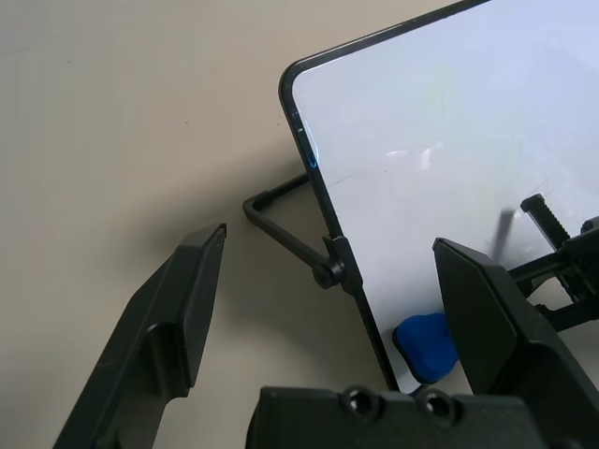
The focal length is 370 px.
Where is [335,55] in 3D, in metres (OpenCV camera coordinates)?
(0.017, -0.080, 0.172)

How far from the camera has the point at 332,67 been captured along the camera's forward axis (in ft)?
0.57

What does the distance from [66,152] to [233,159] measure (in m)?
0.13

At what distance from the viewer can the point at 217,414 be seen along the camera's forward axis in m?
0.23

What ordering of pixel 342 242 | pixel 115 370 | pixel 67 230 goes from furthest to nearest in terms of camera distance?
pixel 67 230 > pixel 342 242 > pixel 115 370

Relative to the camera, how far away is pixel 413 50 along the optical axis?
7.47 inches

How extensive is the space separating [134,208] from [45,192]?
66mm

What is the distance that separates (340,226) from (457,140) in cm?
9.1

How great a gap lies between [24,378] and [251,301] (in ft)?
0.47

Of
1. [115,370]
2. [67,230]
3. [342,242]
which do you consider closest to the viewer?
[115,370]

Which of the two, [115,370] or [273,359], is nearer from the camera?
[115,370]

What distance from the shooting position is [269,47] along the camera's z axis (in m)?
0.36

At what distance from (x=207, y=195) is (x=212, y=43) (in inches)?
6.55

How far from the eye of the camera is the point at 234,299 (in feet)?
0.85

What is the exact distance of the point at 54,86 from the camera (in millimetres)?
317

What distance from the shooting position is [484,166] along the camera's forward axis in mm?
229

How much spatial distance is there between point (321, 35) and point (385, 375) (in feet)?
1.01

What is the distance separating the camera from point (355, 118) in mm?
183

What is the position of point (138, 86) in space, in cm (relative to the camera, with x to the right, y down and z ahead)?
(-14.3, -12.4, 32.5)

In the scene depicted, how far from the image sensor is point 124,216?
0.28 m

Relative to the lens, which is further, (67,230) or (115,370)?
(67,230)

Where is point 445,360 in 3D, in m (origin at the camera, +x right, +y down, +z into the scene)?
(0.085, 0.078, 0.213)

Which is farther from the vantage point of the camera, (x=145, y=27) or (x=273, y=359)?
(x=145, y=27)
